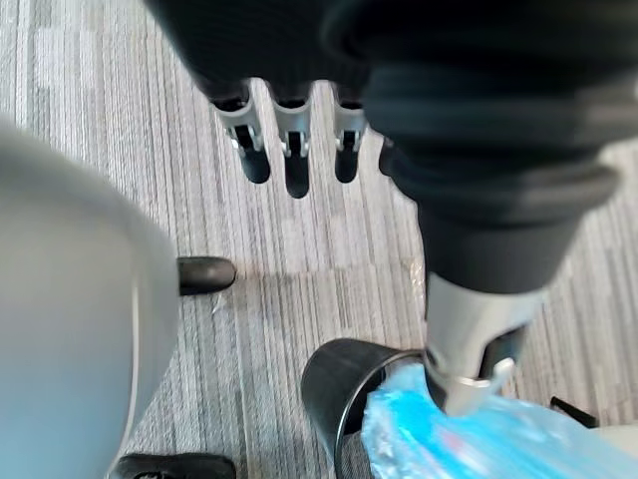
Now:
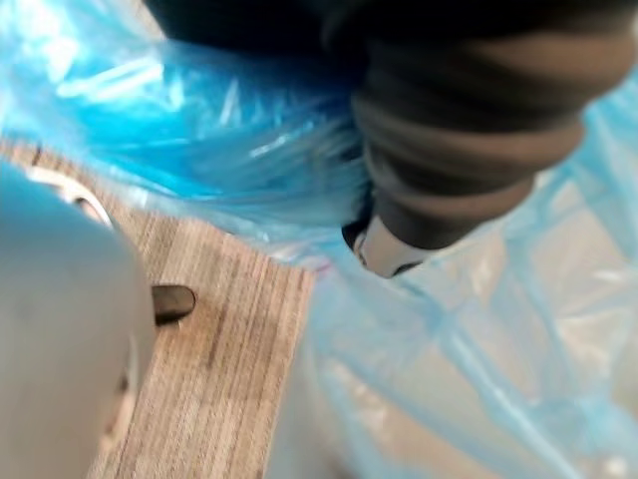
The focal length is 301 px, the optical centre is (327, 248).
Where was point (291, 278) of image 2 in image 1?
[215, 197]
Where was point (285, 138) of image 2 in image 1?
moved
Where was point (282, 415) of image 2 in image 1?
[254, 338]
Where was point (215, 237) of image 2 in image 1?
[106, 176]
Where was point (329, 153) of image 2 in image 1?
moved
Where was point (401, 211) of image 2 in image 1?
on the gripper
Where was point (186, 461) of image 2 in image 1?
[164, 408]
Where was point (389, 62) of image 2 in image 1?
on the gripper
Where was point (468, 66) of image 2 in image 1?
on the gripper
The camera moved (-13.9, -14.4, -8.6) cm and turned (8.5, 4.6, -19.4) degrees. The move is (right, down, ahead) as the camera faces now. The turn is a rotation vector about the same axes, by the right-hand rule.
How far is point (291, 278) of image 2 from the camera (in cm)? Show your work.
In image 1: (215, 197)
Lens distortion: small
Without the rotation = (215, 197) rotated by (-8.5, -4.6, 19.4) degrees = (206, 202)
Shift in x = 206 - 291 = -85 px
Pixels from centre = 206 - 327 = -121 px
Depth = (focal length * move right - pixels from centre * move ahead) / shift = (301 * (-13.9) - (-121) * (-8.6)) / (-85) = (-4183.9 - 1040.6) / (-85) = -5224.5 / (-85) = 61.5 cm
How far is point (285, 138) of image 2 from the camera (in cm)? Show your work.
In image 1: it moved, so can't triangulate
Estimated depth: about 7.7 cm
